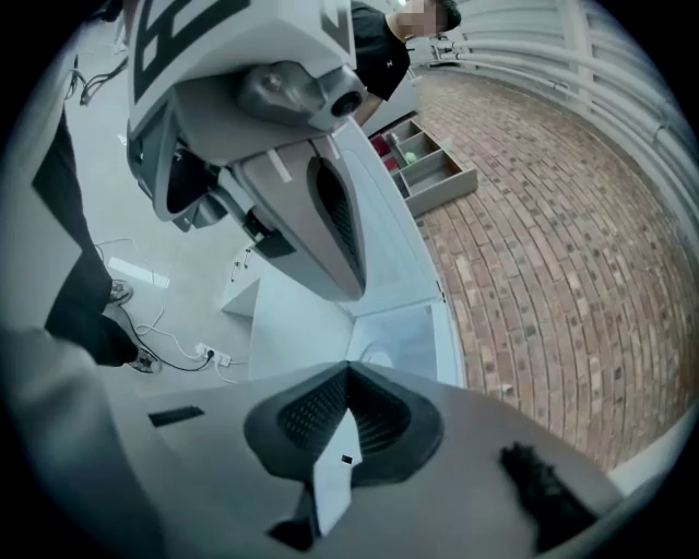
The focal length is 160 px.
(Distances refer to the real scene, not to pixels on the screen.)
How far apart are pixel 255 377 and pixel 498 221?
0.94 meters

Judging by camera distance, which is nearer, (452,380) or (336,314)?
(452,380)

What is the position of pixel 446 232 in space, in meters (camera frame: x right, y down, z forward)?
(0.441, -0.217, 0.688)

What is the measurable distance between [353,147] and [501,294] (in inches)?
26.18

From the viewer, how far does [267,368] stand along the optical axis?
0.761 feet

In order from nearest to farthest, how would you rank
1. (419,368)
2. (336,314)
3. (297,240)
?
(297,240), (336,314), (419,368)

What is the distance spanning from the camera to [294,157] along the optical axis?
0.07 m

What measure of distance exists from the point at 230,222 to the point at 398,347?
3.799 feet

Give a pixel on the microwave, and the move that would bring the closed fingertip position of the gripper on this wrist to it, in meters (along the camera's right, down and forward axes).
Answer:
[400,332], offset (0.152, 0.105, 0.354)

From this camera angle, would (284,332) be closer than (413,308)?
Yes

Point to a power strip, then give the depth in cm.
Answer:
(206, 355), 59.5 cm

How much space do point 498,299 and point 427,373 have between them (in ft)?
1.23

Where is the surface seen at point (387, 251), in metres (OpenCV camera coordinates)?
(0.065, -0.049, 0.290)

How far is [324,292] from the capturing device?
11.0 centimetres

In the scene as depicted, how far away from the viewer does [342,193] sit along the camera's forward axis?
0.11 meters

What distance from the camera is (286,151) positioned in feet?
0.23

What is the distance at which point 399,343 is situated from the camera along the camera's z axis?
508 mm

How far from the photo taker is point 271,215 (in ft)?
0.22

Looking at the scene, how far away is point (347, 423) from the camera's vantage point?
0.27 m
